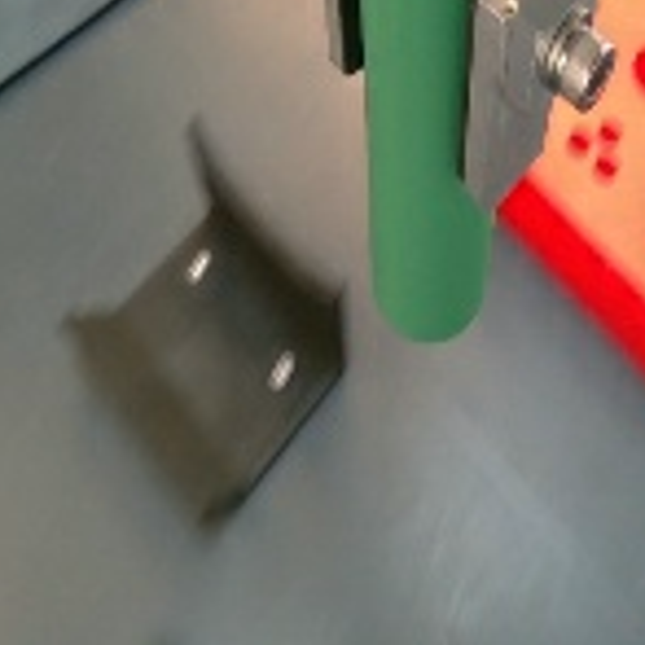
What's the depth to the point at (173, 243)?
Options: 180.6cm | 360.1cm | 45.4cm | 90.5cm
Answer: 45.4cm
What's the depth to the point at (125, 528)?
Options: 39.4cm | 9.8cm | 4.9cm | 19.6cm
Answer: 39.4cm
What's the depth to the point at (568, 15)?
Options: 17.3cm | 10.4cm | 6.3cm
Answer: 10.4cm
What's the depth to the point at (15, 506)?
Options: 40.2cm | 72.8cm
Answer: 40.2cm
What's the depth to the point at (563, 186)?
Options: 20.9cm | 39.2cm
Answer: 39.2cm
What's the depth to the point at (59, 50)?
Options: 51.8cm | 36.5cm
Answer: 51.8cm
